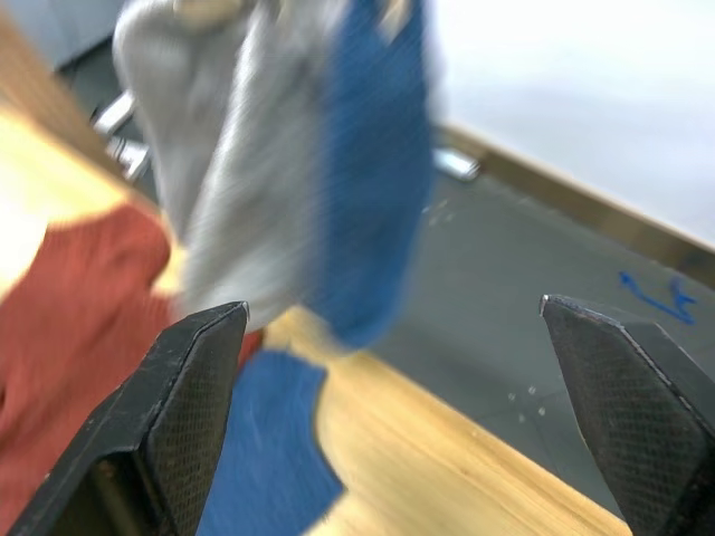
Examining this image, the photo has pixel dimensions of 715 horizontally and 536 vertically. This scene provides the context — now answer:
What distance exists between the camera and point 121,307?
0.994 feet

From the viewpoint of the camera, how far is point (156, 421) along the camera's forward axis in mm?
61

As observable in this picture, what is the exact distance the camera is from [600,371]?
81 millimetres

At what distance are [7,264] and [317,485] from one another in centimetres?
29.6

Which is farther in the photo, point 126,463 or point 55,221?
point 55,221

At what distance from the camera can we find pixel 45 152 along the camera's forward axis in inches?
15.73

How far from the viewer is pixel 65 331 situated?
0.293 meters

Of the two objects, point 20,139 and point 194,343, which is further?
point 20,139

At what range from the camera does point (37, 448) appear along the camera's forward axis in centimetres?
25.0

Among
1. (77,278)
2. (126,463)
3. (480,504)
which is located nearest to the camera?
(126,463)

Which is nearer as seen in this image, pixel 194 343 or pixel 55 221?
pixel 194 343

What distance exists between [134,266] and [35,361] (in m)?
0.086

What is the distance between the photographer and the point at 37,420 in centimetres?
26.2

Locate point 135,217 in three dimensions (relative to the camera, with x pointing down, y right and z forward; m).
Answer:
(-0.037, -0.176, 0.342)

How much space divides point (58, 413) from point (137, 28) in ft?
0.754

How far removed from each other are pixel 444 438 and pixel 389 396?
39mm

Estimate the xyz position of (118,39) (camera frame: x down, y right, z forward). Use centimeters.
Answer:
(-8.7, -9.4, 16.8)

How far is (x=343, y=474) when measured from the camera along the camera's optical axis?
24.5 cm

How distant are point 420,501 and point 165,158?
0.730 feet

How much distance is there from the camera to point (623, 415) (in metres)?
0.073

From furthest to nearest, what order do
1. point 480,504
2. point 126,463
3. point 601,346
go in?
1. point 480,504
2. point 601,346
3. point 126,463

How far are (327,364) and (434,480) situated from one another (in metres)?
0.092

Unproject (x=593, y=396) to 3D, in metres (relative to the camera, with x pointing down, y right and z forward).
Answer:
(0.026, 0.045, 0.084)
